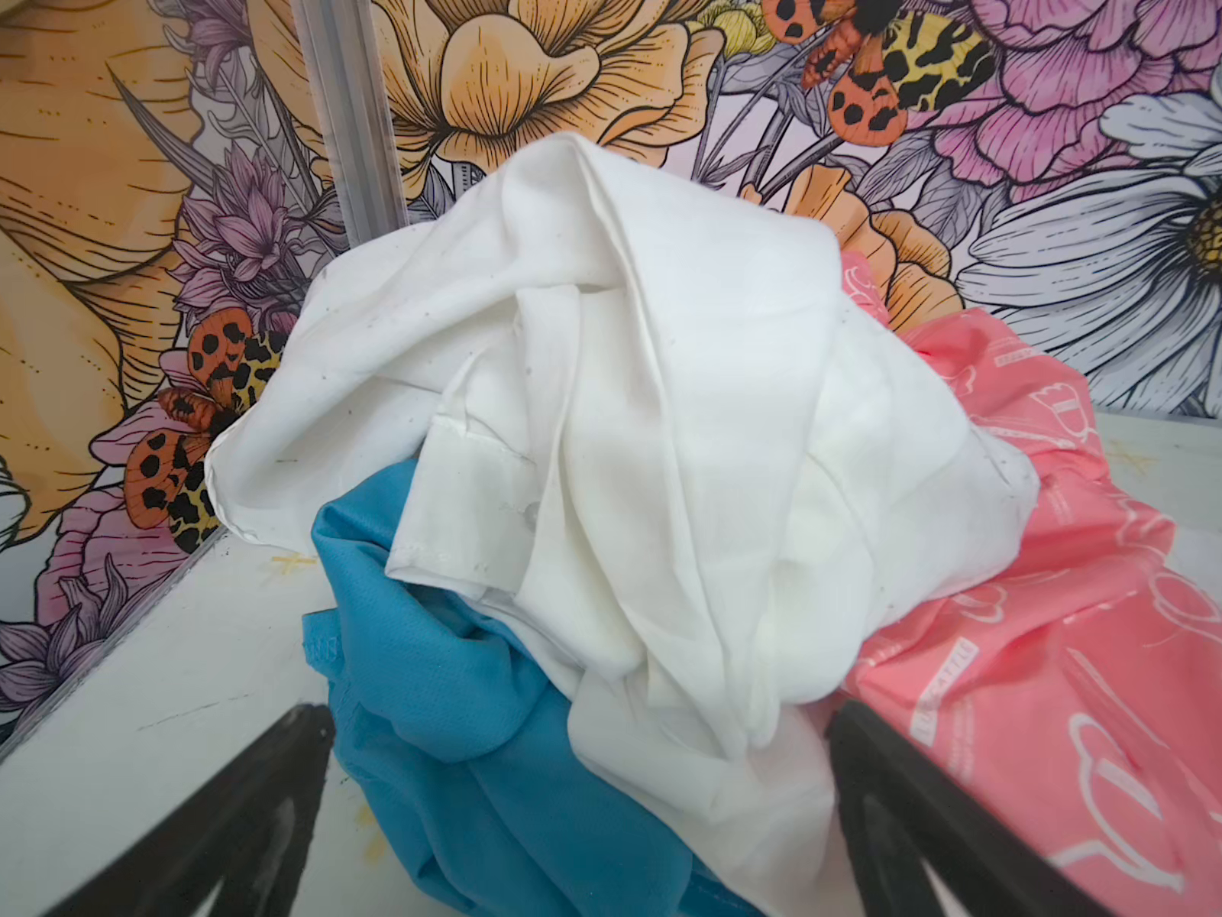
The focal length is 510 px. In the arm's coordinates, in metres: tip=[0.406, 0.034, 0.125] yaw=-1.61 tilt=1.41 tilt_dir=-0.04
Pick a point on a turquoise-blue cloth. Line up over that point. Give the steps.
Turquoise-blue cloth: at (514, 835)
Where the gripper would land: (573, 883)
Offset right in the picture ≈ -0.017 m
Offset up in the picture ≈ 0.012 m
Picture right, in the arm's axes = (cos(yaw), sin(yaw)) = (cos(-1.61), sin(-1.61)) = (-0.039, -0.999)
Picture up, in the arm's axes = (-sin(yaw), cos(yaw)) = (0.999, -0.039)
Move = offset right · picture right + offset up · picture up = -0.017 · (-0.039, -0.999) + 0.012 · (0.999, -0.039) = (0.013, 0.017) m
Goal = tip + move = (0.406, 0.034) + (0.013, 0.017) = (0.419, 0.051) m
Distance to move = √(0.013² + 0.017²) = 0.021 m
Already lined up (within 0.02 m)? 0.021 ≥ 0.02, so no
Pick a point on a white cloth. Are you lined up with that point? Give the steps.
White cloth: at (707, 479)
Where the gripper would land: (573, 883)
Offset right in the picture ≈ 0.028 m
Offset up in the picture ≈ 0.038 m
Picture right, in the arm's axes = (cos(yaw), sin(yaw)) = (cos(-1.61), sin(-1.61)) = (-0.039, -0.999)
Picture up, in the arm's axes = (-sin(yaw), cos(yaw)) = (0.999, -0.039)
Move = offset right · picture right + offset up · picture up = 0.028 · (-0.039, -0.999) + 0.038 · (0.999, -0.039) = (0.037, -0.029) m
Goal = tip + move = (0.406, 0.034) + (0.037, -0.029) = (0.443, 0.005) m
Distance to move = √(0.037² + (-0.029)²) = 0.047 m
Lined up (within 0.02 m)? 0.047 ≥ 0.02, so no
